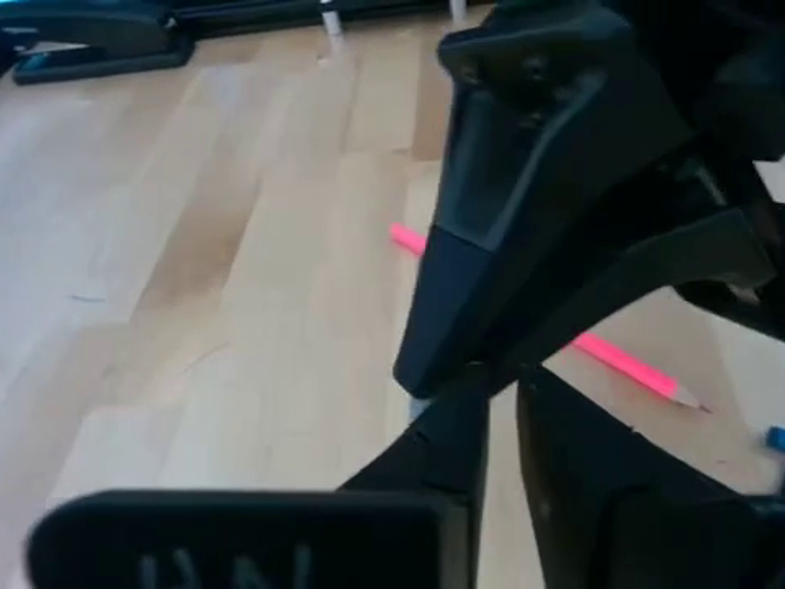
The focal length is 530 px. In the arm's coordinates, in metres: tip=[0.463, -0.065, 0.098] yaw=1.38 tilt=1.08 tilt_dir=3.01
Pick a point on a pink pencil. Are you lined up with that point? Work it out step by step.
Pink pencil: at (656, 382)
Going straight down, the gripper lands at: (516, 545)
Error right in the image ≈ 0.061 m
Error up in the image ≈ 0.060 m
Image right, in the arm's axes = (cos(yaw), sin(yaw)) = (cos(1.38), sin(1.38)) = (0.190, 0.982)
Image up, in the arm's axes = (-sin(yaw), cos(yaw)) = (-0.982, 0.190)
Move = error right × image right + error up × image up = 0.061 × (0.190, 0.982) + 0.060 × (-0.982, 0.190) = (-0.047, 0.071) m
Target = tip + move = (0.463, -0.065) + (-0.047, 0.071) = (0.416, 0.006) m
Length of the move = √((-0.047)² + 0.071²) = 0.085 m
Lined up (within 0.02 m)? 0.085 ≥ 0.02, so no
